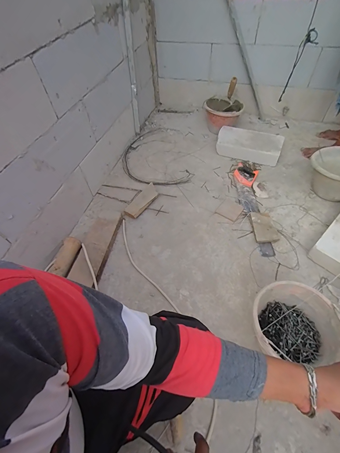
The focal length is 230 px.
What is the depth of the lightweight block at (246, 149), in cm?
128.6
